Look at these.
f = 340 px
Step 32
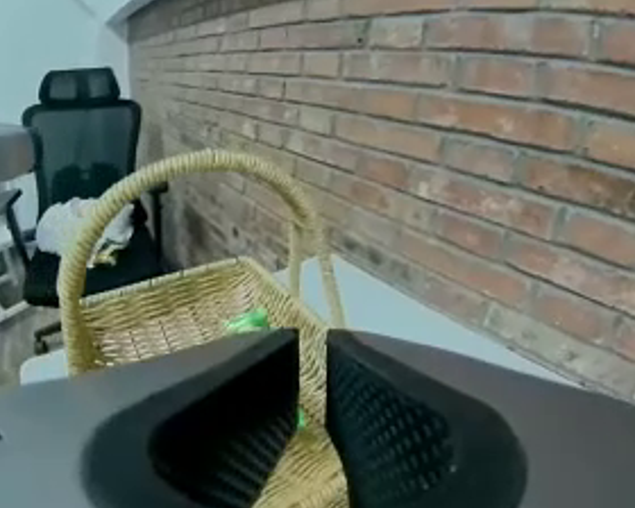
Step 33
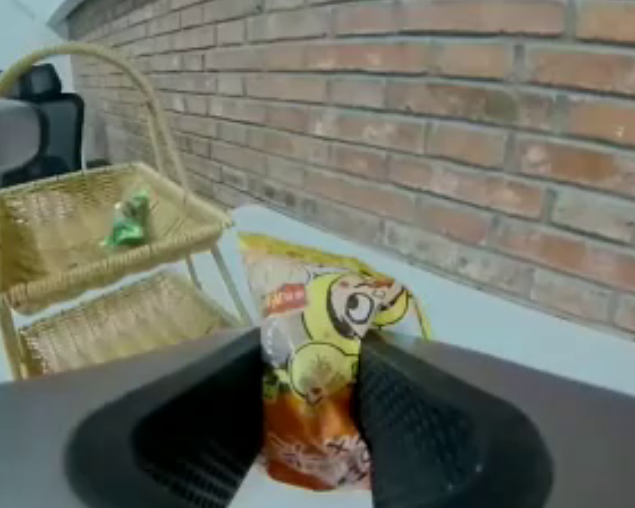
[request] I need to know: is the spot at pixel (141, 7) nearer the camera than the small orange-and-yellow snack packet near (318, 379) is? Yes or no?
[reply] no
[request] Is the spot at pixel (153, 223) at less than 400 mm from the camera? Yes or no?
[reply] yes
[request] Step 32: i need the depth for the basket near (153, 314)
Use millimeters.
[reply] 257
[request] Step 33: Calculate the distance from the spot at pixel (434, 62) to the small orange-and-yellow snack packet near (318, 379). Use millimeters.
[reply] 459
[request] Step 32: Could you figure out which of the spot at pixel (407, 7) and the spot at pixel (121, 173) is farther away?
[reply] spot at pixel (121, 173)
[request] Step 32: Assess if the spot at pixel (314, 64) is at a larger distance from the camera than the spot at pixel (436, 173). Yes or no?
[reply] yes
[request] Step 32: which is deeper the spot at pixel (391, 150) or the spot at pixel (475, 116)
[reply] spot at pixel (391, 150)
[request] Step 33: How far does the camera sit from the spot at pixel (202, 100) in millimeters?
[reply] 808
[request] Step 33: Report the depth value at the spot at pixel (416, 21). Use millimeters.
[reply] 399
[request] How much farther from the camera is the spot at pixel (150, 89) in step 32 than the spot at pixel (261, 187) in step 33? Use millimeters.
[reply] 716
